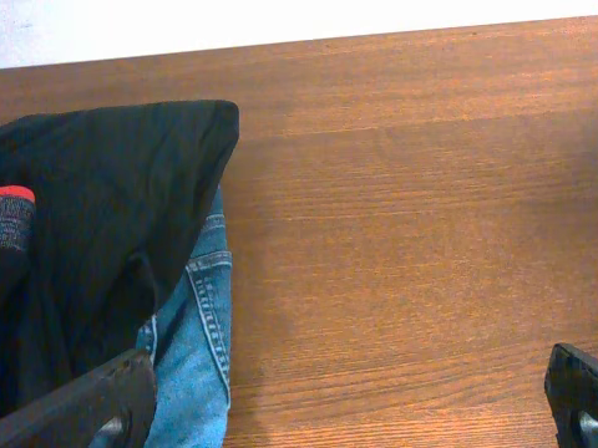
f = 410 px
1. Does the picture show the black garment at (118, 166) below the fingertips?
No.
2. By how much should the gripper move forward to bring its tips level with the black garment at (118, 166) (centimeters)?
Something like 22.6 cm.
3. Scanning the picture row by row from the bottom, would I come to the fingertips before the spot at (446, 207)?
Yes.
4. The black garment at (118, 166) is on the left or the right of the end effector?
Left, as far as I can tell.
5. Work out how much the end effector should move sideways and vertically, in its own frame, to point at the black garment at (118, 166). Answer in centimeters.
Move 18.0 cm to the left and 2.3 cm down.
